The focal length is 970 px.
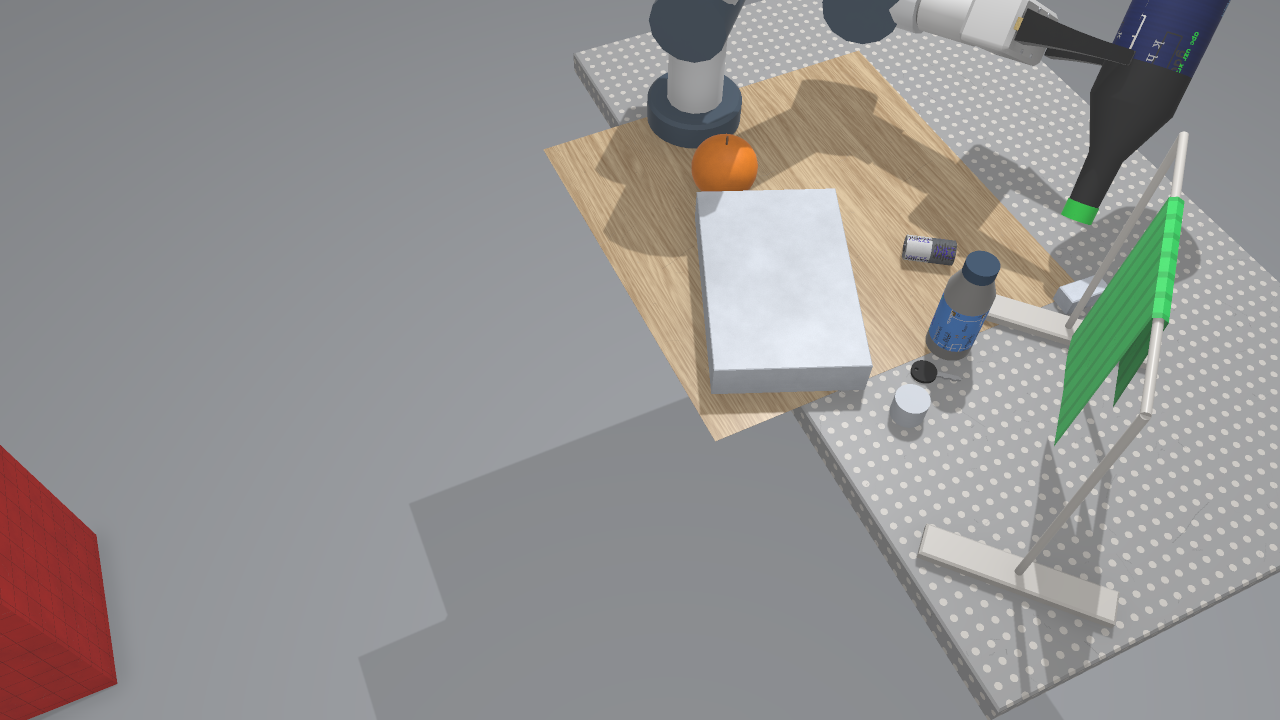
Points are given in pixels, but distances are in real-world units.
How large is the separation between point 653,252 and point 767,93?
0.29 m

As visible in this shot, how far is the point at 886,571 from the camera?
181.8 cm

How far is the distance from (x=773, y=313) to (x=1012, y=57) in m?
0.35

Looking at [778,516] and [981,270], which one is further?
[778,516]

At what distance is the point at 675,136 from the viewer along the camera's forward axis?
1095 mm

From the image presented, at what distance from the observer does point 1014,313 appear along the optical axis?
95.8 cm

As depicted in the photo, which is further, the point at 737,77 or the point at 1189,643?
the point at 1189,643

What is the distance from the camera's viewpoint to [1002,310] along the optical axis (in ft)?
3.15

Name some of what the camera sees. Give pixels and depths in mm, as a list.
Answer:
- box (779, 293): 935 mm
- bottle (963, 307): 876 mm

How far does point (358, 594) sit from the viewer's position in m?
1.79

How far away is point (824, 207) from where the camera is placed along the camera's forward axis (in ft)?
3.28

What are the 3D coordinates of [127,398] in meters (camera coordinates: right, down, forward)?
(-1.074, 0.081, 2.035)

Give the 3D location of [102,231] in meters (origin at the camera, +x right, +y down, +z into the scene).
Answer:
(-1.276, -0.305, 2.305)

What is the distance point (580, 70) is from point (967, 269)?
0.58 meters

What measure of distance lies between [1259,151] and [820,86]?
6.204 feet

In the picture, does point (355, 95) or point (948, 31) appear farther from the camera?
point (355, 95)

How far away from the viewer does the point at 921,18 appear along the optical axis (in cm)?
99.3

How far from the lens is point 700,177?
102.7 centimetres
